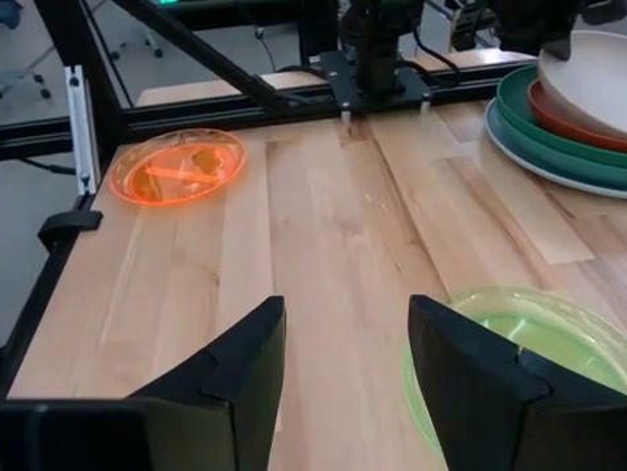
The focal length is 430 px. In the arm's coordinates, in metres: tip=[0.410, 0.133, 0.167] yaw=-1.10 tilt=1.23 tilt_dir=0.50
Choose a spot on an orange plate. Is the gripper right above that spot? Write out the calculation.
Orange plate: at (183, 164)
Going straight down, the gripper lands: below the image
Gap right in the image: about -0.178 m
Gap up in the image: about 0.364 m
Image right, in the arm's axes = (cos(yaw), sin(yaw)) = (cos(-1.10), sin(-1.10)) = (0.454, -0.891)
Image up, in the arm's axes = (-sin(yaw), cos(yaw)) = (0.891, 0.454)
Move = gap right * image right + gap up * image up = -0.178 * (0.454, -0.891) + 0.364 * (0.891, 0.454) = (0.244, 0.324) m
Target = tip + move = (0.410, 0.133) + (0.244, 0.324) = (0.654, 0.457) m
Length of the move = sqrt(0.244^2 + 0.324^2) = 0.406 m
Lined up (within 0.02 m)? 0.406 >= 0.02, so no
